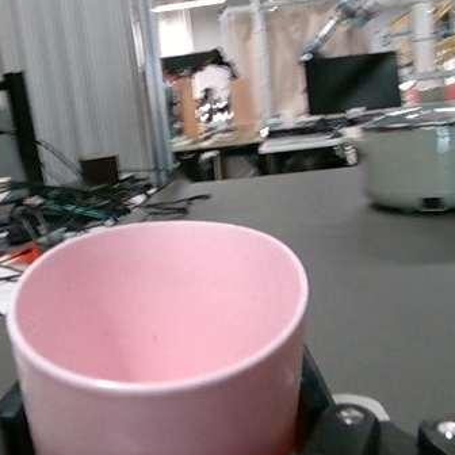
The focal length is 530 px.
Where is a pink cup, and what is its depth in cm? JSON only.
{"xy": [156, 332], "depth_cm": 16.0}
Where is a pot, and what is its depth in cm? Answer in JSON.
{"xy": [439, 156], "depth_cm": 78.2}
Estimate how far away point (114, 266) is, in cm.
15.1
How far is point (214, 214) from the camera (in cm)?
101.9
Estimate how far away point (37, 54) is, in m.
2.624
